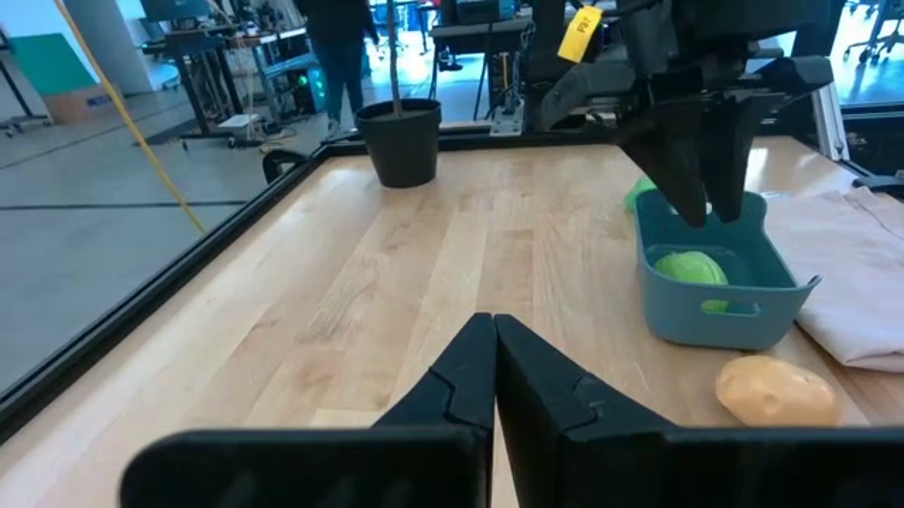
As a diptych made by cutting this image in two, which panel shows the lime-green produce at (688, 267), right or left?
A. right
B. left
A.

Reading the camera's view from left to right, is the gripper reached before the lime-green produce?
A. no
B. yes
B.

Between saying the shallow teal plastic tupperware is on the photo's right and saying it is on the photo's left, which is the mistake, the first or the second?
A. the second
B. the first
A.

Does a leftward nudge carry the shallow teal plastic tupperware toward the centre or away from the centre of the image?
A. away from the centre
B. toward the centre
B.

